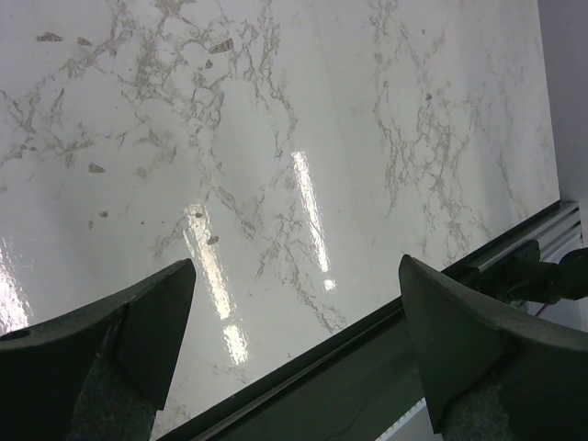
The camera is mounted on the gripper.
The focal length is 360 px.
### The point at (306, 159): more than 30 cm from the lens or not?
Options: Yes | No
Yes

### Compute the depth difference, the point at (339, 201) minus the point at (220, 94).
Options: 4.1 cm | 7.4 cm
7.4 cm

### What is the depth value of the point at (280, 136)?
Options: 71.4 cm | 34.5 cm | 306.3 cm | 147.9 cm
34.5 cm

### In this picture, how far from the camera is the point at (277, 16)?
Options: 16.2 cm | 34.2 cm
34.2 cm

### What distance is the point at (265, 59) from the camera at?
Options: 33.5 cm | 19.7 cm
33.5 cm

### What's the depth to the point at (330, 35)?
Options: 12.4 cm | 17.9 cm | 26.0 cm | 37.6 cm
37.6 cm

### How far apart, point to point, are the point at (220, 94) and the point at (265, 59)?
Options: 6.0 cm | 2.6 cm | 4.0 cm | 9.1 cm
6.0 cm

